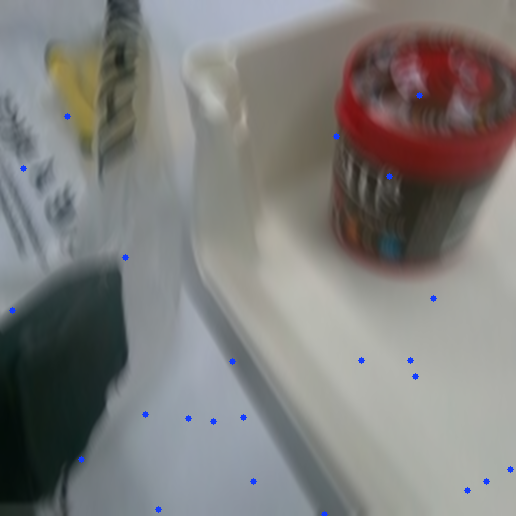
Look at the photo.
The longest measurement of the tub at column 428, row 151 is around 92 mm.
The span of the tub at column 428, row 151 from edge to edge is 60 mm.
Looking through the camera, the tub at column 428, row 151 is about 148 mm away.
